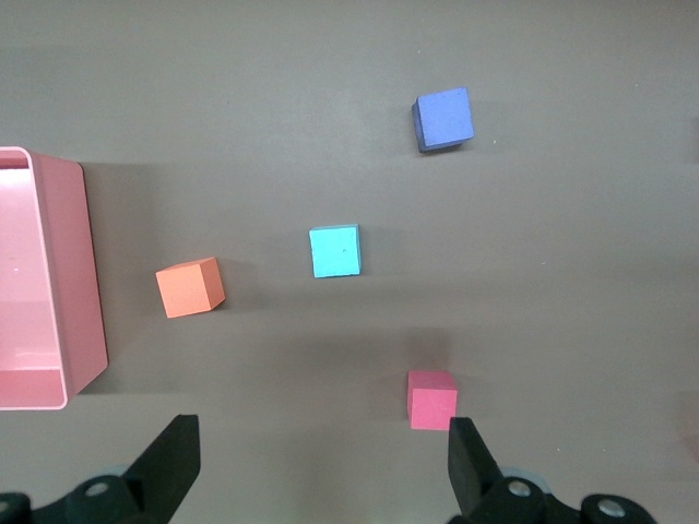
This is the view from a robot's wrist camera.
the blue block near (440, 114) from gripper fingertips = 16.8 inches.
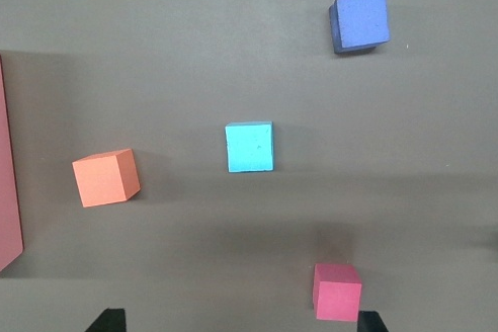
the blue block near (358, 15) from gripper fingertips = 16.2 inches.
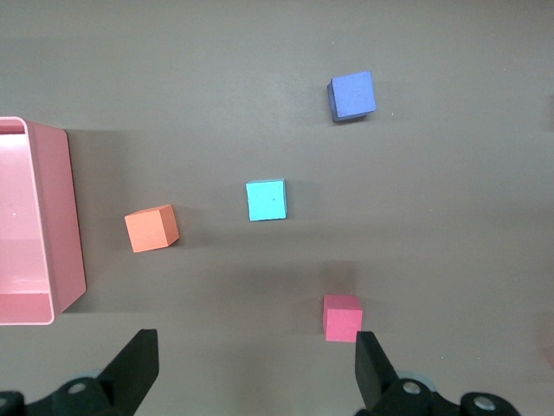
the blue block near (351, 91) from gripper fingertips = 16.9 inches.
